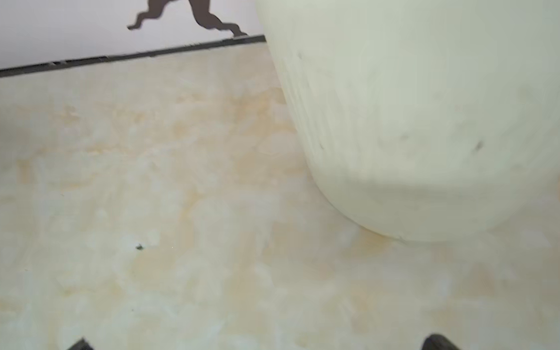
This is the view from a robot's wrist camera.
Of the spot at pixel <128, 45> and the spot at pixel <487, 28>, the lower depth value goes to the spot at pixel <487, 28>.
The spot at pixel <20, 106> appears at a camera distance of 522 mm.
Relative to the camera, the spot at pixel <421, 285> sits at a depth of 287 mm.
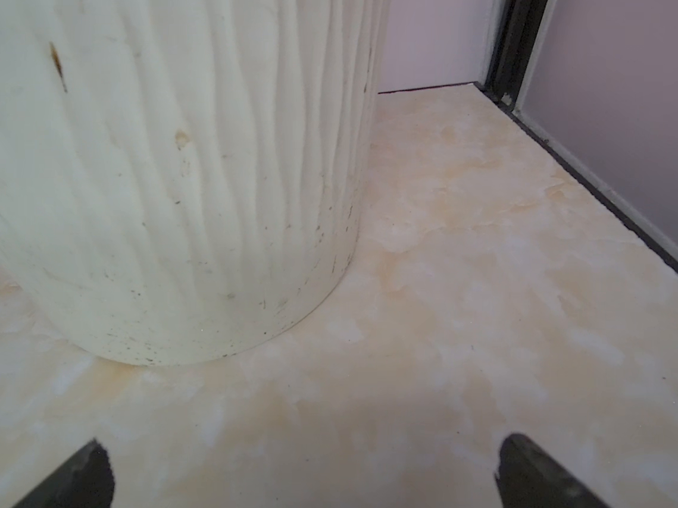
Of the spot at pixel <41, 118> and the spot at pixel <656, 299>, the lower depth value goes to the spot at pixel <41, 118>.
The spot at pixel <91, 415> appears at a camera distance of 188 mm.
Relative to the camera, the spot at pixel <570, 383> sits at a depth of 210 mm.
